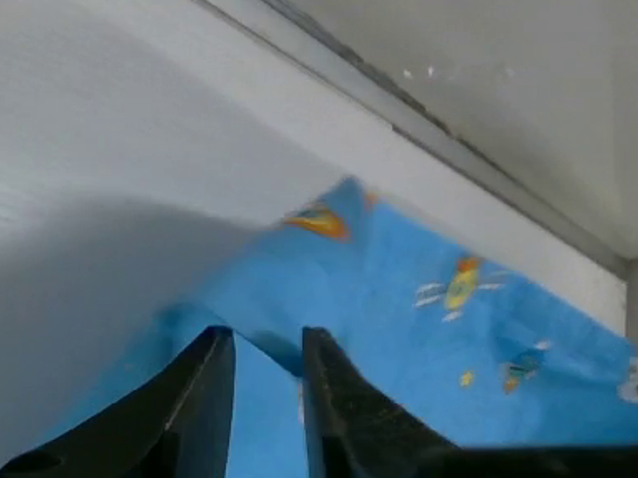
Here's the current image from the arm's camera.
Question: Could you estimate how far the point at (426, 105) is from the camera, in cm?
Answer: The camera is 50 centimeters from the point at (426, 105).

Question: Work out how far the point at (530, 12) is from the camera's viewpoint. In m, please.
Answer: Around 0.38 meters.

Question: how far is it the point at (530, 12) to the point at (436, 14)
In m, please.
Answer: I'd say 0.05 meters.

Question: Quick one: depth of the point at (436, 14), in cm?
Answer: The camera is 39 centimeters from the point at (436, 14).

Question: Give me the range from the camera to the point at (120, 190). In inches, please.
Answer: 11 inches, roughly.

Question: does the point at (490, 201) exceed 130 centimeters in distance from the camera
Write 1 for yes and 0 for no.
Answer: 0

